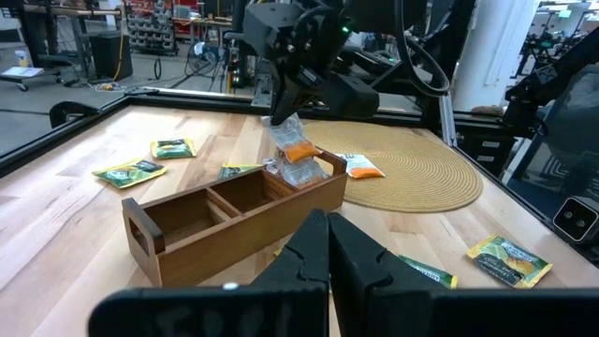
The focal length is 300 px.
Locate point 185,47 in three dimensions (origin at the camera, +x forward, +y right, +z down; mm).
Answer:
(3804, -1469, -1578)

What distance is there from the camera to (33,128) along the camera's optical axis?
7.410 feet

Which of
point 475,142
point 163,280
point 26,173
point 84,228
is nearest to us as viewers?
point 163,280

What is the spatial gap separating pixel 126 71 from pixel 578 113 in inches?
156.17

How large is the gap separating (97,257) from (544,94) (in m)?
1.008

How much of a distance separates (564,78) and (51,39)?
4.405 meters

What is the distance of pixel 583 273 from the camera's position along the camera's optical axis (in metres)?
0.325

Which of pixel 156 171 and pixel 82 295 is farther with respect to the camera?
pixel 156 171

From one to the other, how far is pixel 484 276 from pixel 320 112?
1.707 ft

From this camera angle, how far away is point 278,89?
1.156ft

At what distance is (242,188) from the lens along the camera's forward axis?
36.7cm

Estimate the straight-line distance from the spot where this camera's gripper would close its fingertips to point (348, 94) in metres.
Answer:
0.190

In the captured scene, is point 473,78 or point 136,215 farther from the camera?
point 473,78

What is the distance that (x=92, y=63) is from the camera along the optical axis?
3.317m

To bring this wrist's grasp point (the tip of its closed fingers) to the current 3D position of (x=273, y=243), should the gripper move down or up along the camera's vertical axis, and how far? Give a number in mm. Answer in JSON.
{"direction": "down", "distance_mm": 59}

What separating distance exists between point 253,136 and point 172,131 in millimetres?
154

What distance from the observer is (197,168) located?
0.460 m

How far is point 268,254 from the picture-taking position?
31.2 centimetres

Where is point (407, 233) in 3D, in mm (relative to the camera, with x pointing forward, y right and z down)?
(364, 127, 74)

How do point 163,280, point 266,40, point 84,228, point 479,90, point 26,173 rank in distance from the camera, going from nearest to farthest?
1. point 163,280
2. point 266,40
3. point 84,228
4. point 26,173
5. point 479,90

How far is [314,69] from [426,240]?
0.233m

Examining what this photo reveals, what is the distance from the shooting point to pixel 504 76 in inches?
113.42

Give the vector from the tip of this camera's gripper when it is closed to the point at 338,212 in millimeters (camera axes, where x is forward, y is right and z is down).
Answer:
(284, 37, 32)

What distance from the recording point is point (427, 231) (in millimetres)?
371

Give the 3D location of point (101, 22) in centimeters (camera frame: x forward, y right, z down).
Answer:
(344.1, -230.3, -171.4)

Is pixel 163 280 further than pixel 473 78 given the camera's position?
No

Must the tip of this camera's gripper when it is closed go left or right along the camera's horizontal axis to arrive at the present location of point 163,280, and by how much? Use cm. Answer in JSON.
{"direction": "left", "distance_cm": 12.3}
